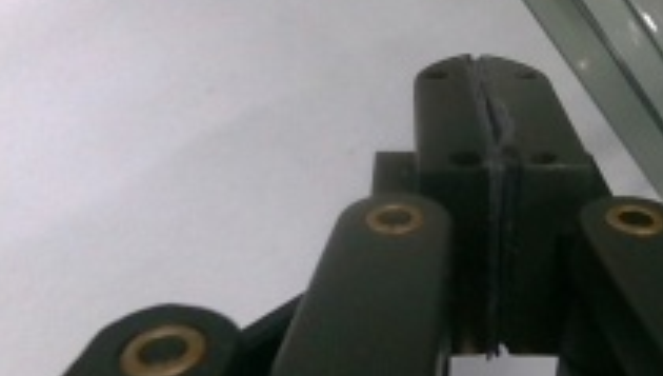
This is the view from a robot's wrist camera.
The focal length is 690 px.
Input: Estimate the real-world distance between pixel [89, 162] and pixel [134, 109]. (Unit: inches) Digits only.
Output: 0.5
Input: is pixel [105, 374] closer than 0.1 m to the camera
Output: Yep.
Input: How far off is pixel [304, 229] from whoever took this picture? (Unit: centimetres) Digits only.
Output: 12.8
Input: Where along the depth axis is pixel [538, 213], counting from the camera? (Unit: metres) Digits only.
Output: 0.086
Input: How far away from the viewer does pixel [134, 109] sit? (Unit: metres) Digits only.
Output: 0.137
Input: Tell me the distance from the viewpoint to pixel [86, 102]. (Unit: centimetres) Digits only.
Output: 13.8
